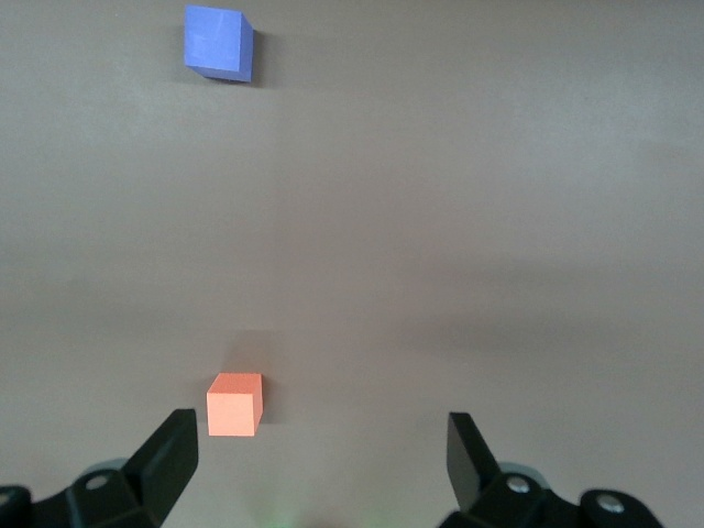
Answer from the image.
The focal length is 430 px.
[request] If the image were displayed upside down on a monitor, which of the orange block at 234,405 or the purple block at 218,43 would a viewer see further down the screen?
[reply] The purple block.
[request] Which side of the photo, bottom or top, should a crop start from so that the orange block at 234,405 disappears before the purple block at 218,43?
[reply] Bottom.
